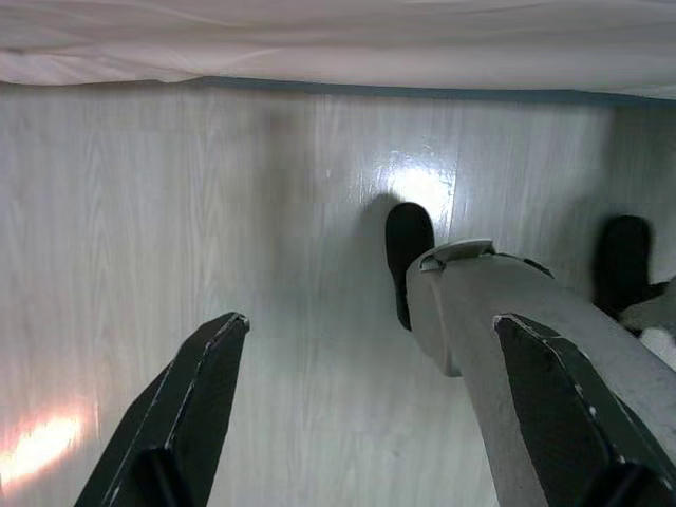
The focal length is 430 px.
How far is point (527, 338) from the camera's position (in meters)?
0.099

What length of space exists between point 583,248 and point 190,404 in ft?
2.168

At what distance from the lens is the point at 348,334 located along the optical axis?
0.656m

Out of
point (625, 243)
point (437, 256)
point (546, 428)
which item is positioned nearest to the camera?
point (546, 428)

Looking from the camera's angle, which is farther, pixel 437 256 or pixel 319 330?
pixel 319 330

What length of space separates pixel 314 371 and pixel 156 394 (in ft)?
2.014

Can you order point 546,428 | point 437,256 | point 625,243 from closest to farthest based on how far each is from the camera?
point 546,428 < point 437,256 < point 625,243

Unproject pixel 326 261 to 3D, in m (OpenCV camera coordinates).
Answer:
(-0.018, 0.010, 0.635)

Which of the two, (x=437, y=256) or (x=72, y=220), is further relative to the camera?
(x=72, y=220)

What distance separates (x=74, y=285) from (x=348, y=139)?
1.590 ft

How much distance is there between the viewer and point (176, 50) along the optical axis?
345 millimetres

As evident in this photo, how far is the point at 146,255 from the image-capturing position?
65.0cm

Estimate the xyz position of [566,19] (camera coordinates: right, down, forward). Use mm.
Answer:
(130, -135, 243)

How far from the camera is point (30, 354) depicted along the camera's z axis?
0.711 meters

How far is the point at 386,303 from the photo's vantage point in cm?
64.4

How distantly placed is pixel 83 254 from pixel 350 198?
1.382ft

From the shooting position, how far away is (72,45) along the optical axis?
0.356 m

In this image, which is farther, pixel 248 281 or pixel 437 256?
pixel 248 281

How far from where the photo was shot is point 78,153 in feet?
2.047

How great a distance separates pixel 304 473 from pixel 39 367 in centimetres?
47.6

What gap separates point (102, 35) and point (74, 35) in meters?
0.025

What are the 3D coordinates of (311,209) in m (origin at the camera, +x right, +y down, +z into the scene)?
(-0.041, -0.065, 0.619)

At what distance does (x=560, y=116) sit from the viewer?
1.892 feet
